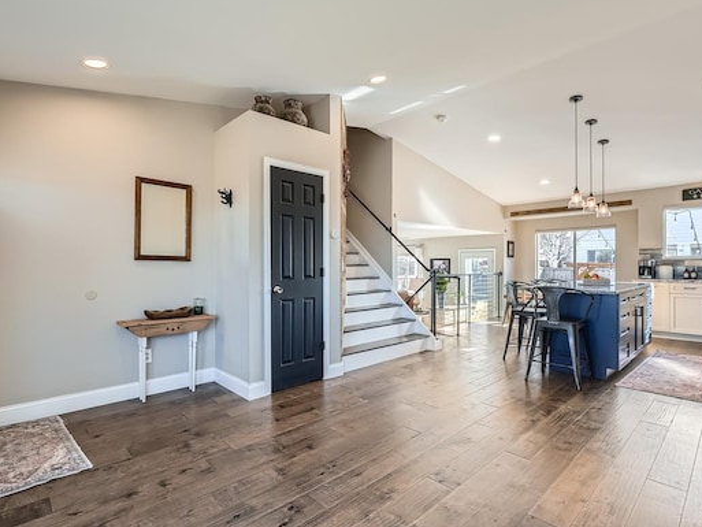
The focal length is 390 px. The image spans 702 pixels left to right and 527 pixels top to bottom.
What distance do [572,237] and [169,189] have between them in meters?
8.11

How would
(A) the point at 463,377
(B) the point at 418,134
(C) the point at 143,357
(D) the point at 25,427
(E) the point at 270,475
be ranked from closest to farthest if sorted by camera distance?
(E) the point at 270,475, (D) the point at 25,427, (C) the point at 143,357, (A) the point at 463,377, (B) the point at 418,134

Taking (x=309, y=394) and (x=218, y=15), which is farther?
(x=309, y=394)

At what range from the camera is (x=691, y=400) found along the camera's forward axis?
3.51 metres

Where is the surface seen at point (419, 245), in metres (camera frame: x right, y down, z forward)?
(2.03, -0.52, 11.63)

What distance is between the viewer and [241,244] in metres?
3.68

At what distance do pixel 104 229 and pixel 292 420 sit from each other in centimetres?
230

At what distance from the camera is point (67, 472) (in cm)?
231

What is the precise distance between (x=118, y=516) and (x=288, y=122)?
3366 mm

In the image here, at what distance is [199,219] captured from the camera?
397 centimetres

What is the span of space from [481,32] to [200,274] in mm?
3296

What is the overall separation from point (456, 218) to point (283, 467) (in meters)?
6.17

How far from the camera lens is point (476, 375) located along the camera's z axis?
4304 mm

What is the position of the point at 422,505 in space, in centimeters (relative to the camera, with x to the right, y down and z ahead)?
(36, 124, 198)

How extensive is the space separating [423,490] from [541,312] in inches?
134

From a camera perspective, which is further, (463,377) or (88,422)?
(463,377)

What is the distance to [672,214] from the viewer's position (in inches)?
269

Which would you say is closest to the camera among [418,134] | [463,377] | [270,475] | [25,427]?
[270,475]

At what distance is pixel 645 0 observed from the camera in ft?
9.30

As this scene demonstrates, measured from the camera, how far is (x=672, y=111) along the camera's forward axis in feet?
15.1

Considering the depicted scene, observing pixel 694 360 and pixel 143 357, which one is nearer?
pixel 143 357

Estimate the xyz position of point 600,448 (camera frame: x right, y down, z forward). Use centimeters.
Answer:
(167, 124, 261)

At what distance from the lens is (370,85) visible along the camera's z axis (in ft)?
13.1
